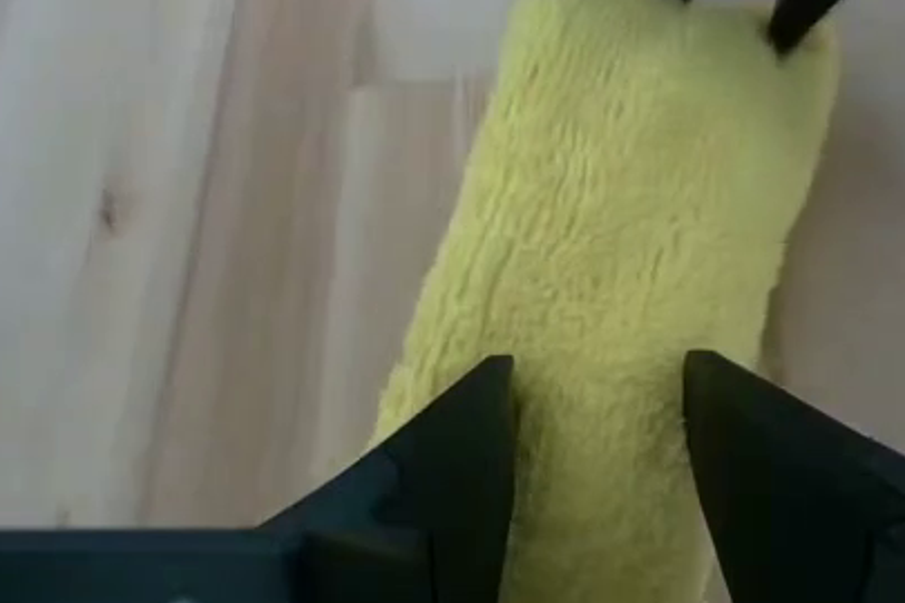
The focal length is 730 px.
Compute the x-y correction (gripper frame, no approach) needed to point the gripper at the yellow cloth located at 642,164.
Aligning the claw with the yellow cloth located at 642,164 in the tool frame takes 0.7 centimetres to the right and 3.2 centimetres up.
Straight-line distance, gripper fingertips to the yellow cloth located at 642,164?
About 3.4 centimetres from the yellow cloth located at 642,164.
